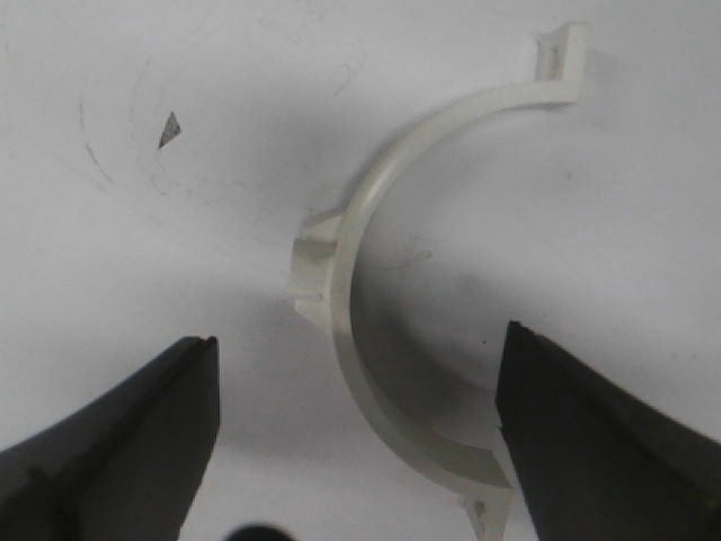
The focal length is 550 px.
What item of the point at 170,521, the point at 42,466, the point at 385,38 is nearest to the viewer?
the point at 42,466

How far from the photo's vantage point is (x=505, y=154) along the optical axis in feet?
0.565

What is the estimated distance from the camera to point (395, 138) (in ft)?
0.556

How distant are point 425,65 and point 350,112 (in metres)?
0.026

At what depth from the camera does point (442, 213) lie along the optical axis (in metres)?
0.173

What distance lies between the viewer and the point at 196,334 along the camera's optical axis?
0.565 ft

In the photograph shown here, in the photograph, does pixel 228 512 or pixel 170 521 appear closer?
pixel 170 521

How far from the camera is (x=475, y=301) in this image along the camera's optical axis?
177 millimetres

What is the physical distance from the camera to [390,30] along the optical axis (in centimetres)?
16.6

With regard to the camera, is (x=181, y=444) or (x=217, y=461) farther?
(x=217, y=461)

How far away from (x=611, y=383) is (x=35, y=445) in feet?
0.288

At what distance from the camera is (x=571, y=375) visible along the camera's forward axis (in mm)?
95

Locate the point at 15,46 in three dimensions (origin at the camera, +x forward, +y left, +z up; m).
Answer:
(0.159, 0.099, 0.057)

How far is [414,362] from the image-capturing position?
17.8 centimetres

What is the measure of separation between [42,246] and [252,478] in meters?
0.097

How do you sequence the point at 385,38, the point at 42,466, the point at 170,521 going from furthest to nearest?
1. the point at 385,38
2. the point at 170,521
3. the point at 42,466

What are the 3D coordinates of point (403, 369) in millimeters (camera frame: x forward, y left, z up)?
(178, -14, -40)

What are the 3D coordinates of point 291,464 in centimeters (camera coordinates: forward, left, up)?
(18.0, 2.3, -7.1)

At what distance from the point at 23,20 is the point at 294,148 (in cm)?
8.4

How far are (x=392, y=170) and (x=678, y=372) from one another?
4.62 inches

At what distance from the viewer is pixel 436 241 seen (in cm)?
17.4

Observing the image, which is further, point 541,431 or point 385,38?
point 385,38
